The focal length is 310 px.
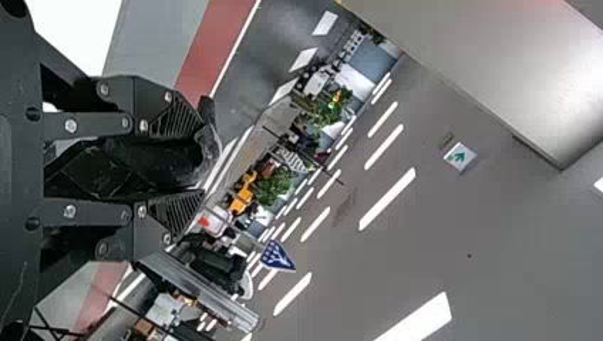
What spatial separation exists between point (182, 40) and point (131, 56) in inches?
19.35

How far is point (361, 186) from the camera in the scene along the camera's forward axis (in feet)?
21.037

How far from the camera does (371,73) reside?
13.358 meters

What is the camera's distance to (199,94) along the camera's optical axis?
3203 millimetres

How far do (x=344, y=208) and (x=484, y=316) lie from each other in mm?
4734

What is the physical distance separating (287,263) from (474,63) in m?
3.002

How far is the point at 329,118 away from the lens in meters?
9.841

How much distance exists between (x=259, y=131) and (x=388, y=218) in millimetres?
4888

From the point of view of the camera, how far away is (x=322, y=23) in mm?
6621

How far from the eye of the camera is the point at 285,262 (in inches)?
154.33

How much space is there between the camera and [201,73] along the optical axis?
2.903 meters

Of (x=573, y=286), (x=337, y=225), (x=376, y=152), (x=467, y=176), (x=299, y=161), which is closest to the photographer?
(x=573, y=286)

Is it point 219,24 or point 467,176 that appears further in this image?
point 467,176

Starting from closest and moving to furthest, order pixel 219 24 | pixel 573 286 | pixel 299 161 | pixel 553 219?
pixel 573 286 → pixel 553 219 → pixel 219 24 → pixel 299 161

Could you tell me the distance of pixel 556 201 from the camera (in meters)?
1.970

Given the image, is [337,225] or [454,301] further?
[337,225]

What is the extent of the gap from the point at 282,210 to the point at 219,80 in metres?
9.154

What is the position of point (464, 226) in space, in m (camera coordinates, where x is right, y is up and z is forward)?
(1.404, -0.497, 2.646)

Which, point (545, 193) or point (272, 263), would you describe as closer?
point (545, 193)

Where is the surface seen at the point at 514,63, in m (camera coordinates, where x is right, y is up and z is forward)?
(1.326, 0.665, 1.905)

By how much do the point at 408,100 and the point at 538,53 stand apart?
616.7cm

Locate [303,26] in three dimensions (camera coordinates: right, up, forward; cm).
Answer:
(3.1, 249.4, 533.4)

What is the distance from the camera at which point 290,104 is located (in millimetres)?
9874
